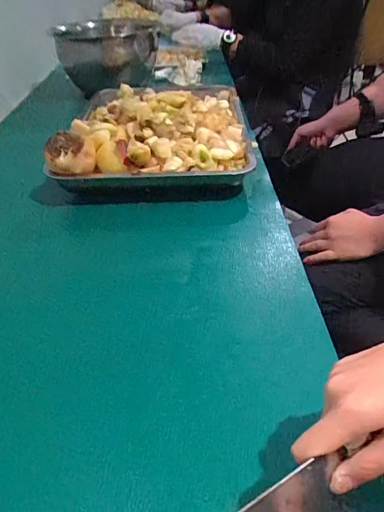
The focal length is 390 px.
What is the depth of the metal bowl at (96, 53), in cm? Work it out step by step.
Edge pixels: (48, 33), (157, 33)
Physical size ≈ 29.6 cm
Size in pixels = 157 - 48 = 109 px
Distance from the camera = focal length × physical size / size in pixels = 390 × 29.6 / 109 = 105.9 cm
